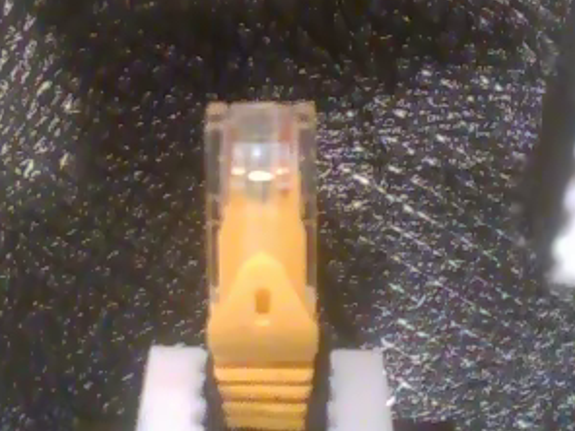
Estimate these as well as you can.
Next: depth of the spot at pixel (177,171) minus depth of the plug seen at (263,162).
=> The gap is 0.293 meters.
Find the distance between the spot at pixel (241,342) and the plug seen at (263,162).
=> Somewhere around 0.019 meters.
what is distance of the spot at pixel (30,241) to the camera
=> Its depth is about 0.416 meters.
